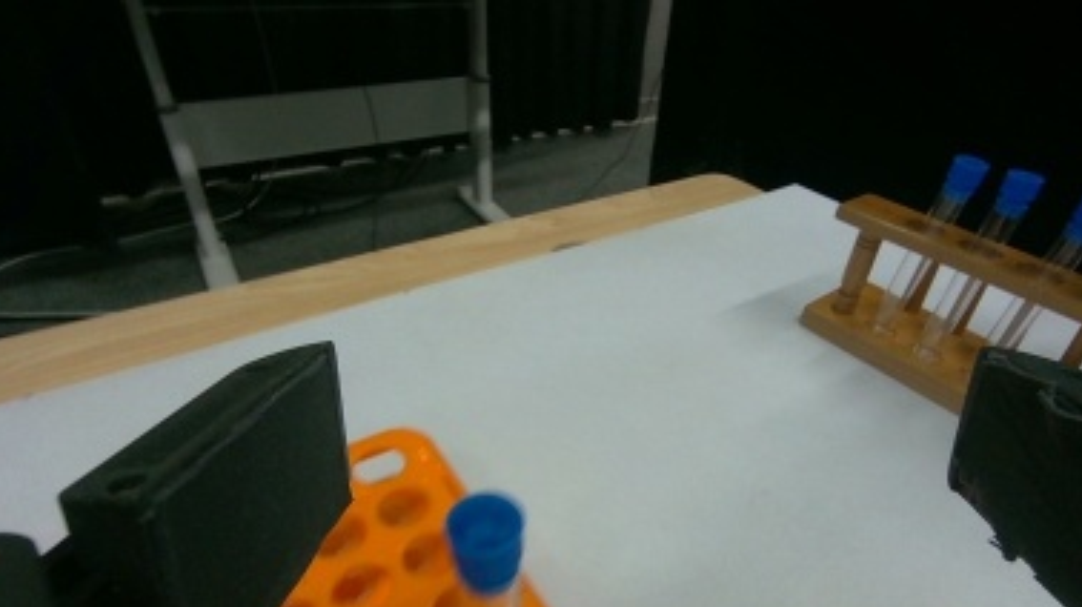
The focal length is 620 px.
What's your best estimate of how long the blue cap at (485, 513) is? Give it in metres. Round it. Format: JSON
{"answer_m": 0.02}
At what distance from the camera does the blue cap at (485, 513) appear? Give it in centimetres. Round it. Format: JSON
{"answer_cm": 13}
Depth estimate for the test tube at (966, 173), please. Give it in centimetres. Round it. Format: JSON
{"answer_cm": 31}
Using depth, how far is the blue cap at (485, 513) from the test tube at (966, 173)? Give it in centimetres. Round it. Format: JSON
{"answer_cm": 30}
